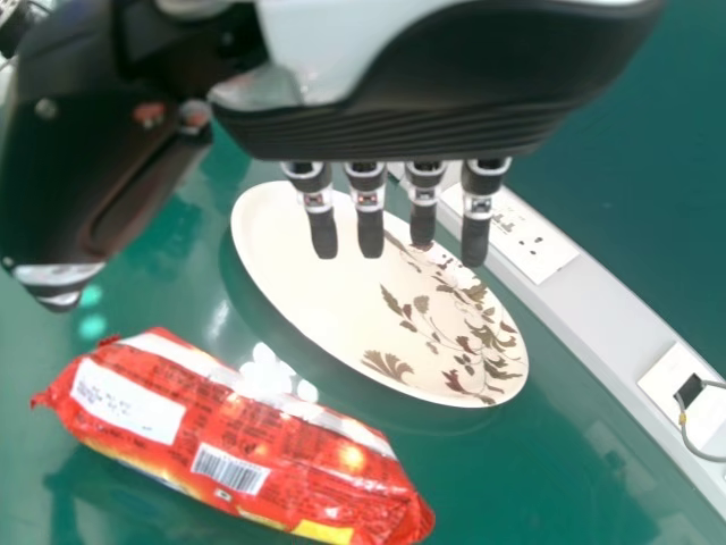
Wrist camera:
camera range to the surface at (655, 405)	42.3 cm
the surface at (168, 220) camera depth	29.6 cm
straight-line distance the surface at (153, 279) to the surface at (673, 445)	53.0 cm
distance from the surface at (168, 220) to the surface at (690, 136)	61.9 cm
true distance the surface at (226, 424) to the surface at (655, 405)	47.5 cm
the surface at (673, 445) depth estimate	39.7 cm
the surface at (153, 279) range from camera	24.3 cm
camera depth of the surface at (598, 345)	48.2 cm
